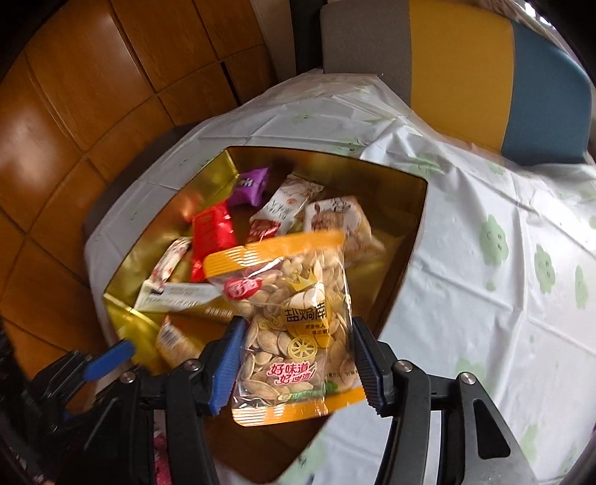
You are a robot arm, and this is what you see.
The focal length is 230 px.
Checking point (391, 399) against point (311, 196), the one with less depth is point (391, 399).
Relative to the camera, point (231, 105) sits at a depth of 97.1cm.
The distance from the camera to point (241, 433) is 14.9cm.
